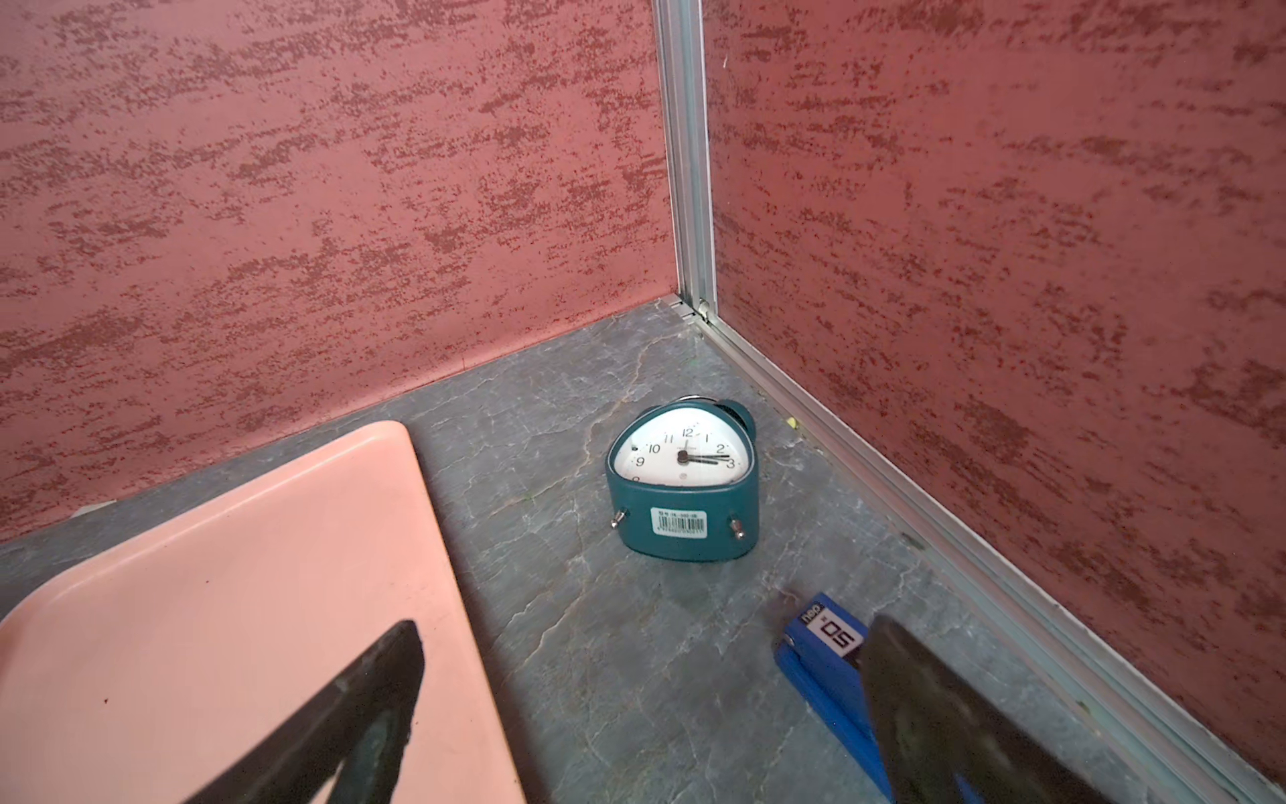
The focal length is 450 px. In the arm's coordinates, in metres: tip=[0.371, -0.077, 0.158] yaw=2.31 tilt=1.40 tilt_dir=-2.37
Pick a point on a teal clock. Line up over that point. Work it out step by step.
Teal clock: pixel (682, 488)
Spot straight below the gripper: below the picture
Offset right in the picture ≈ 0.012 m
Offset up in the picture ≈ 0.114 m
Picture right, in the arm's axes = (cos(yaw), sin(yaw)) = (cos(2.31), sin(2.31)) = (-0.674, 0.739)
Picture up, in the arm's axes = (-sin(yaw), cos(yaw)) = (-0.739, -0.674)
Move = offset right × picture right + offset up × picture up = 0.012 × (-0.674, 0.739) + 0.114 × (-0.739, -0.674) = (-0.092, -0.068) m
Target = tip + move = (0.371, -0.077) + (-0.092, -0.068) = (0.279, -0.145) m
Length of the move = √((-0.092)² + (-0.068)²) = 0.114 m
Lined up before the move (within 0.02 m)? 0.114 ≥ 0.02, so no
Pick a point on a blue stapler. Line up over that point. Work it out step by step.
Blue stapler: pixel (821, 662)
Spot straight below the gripper: below the picture
Offset right in the picture ≈ 0.060 m
Offset up in the picture ≈ 0.042 m
Picture right, in the arm's axes = (cos(yaw), sin(yaw)) = (cos(2.31), sin(2.31)) = (-0.674, 0.739)
Picture up, in the arm's axes = (-sin(yaw), cos(yaw)) = (-0.739, -0.674)
Move = offset right × picture right + offset up × picture up = 0.060 × (-0.674, 0.739) + 0.042 × (-0.739, -0.674) = (-0.071, 0.016) m
Target = tip + move = (0.371, -0.077) + (-0.071, 0.016) = (0.300, -0.061) m
Length of the move = √((-0.071)² + 0.016²) = 0.073 m
Lined up before the move (within 0.02 m)? 0.073 ≥ 0.02, so no
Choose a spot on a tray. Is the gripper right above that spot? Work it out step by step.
Tray: pixel (243, 591)
Spot straight below the gripper: below the picture
Offset right in the picture ≈ -0.284 m
Offset up in the picture ≈ 0.120 m
Picture right, in the arm's axes = (cos(yaw), sin(yaw)) = (cos(2.31), sin(2.31)) = (-0.674, 0.739)
Picture up, in the arm's axes = (-sin(yaw), cos(yaw)) = (-0.739, -0.674)
Move = offset right × picture right + offset up × picture up = -0.284 × (-0.674, 0.739) + 0.120 × (-0.739, -0.674) = (0.103, -0.291) m
Target = tip + move = (0.371, -0.077) + (0.103, -0.291) = (0.474, -0.368) m
Length of the move = √(0.103² + (-0.291)²) = 0.309 m
Lined up (within 0.02 m)? 0.309 ≥ 0.02, so no
